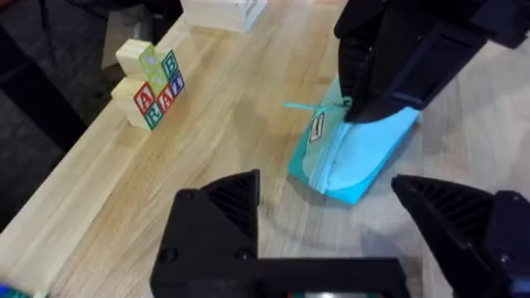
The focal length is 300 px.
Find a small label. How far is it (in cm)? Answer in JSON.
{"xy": [317, 123], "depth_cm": 27.5}
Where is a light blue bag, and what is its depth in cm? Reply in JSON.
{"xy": [343, 150], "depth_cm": 25.3}
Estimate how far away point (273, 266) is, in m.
0.097
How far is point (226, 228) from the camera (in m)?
0.117
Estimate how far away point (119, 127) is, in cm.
39.2
